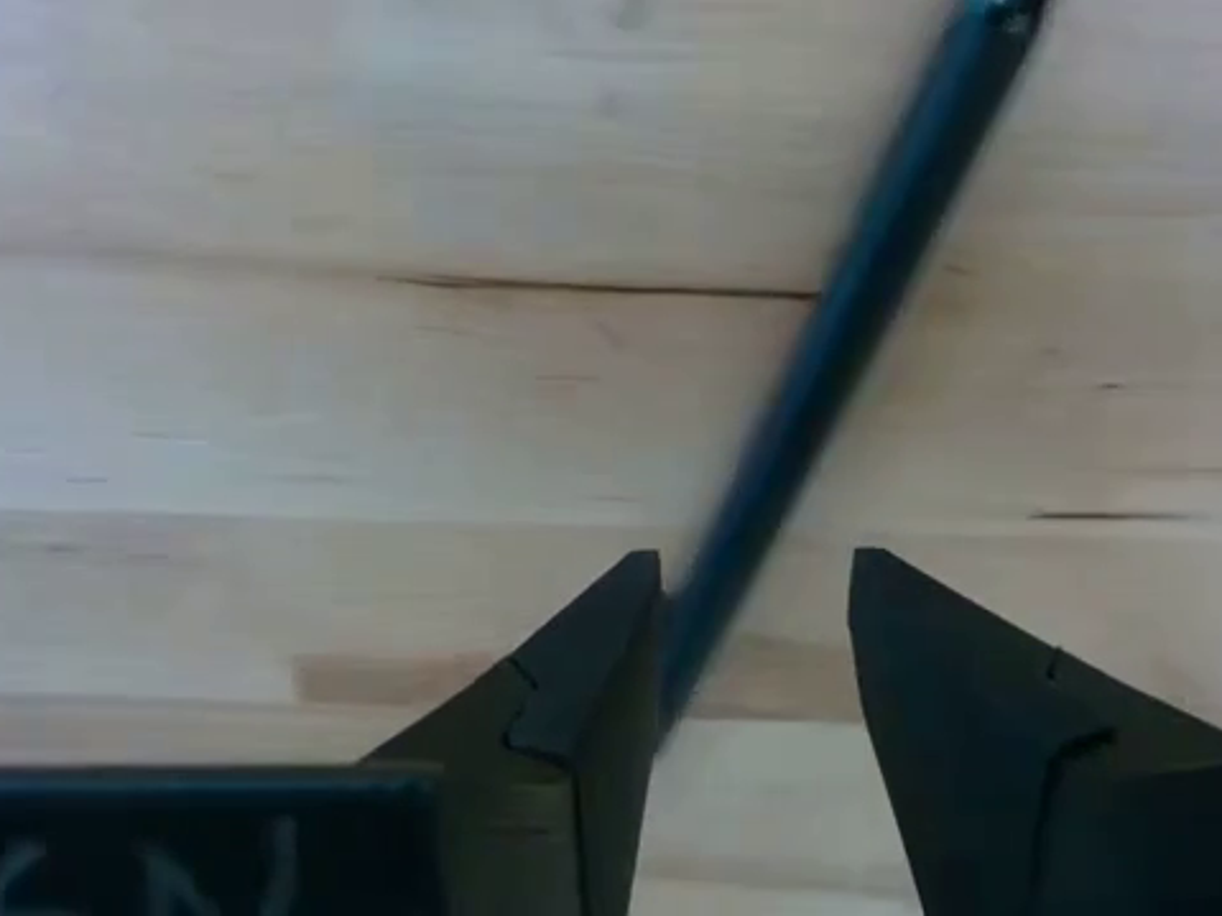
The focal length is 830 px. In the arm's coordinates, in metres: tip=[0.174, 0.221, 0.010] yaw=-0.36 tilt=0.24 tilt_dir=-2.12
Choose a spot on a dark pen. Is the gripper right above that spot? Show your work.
Dark pen: pixel (866, 292)
Spot straight below the gripper: (770, 511)
Offset right in the image ≈ 0.010 m
Offset up in the image ≈ 0.035 m
Image right, in the arm's axes = (cos(yaw), sin(yaw)) = (cos(-0.36), sin(-0.36)) = (0.936, -0.352)
Image up, in the arm's axes = (-sin(yaw), cos(yaw)) = (0.352, 0.936)
Move = offset right · image right + offset up · image up = 0.010 · (0.936, -0.352) + 0.035 · (0.352, 0.936) = (0.022, 0.029) m
Goal = tip + move = (0.174, 0.221) + (0.022, 0.029) = (0.196, 0.250) m
Distance to move = √(0.022² + 0.029²) = 0.036 m
Lined up (within 0.02 m)? 0.036 ≥ 0.02, so no
